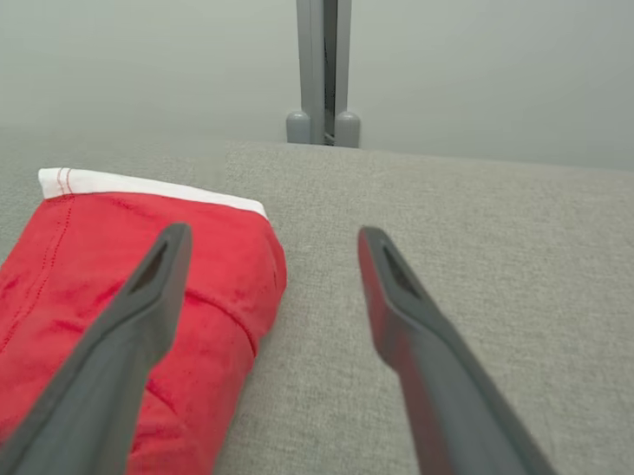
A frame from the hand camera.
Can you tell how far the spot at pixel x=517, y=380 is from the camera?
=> 20.8 centimeters
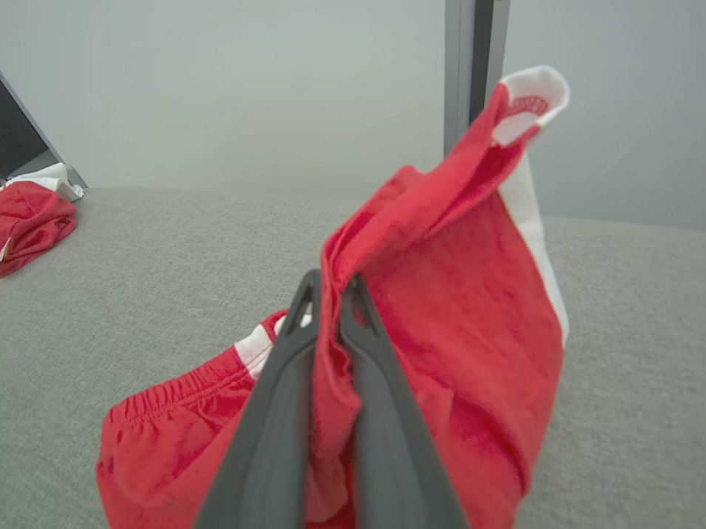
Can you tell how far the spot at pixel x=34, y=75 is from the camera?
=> 72.2 centimeters
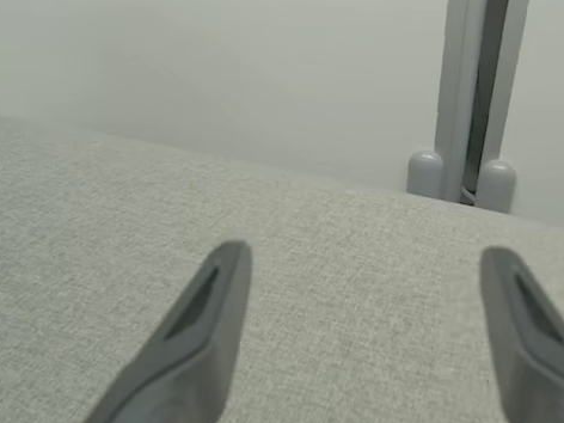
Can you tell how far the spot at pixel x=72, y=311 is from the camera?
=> 26.4 centimeters
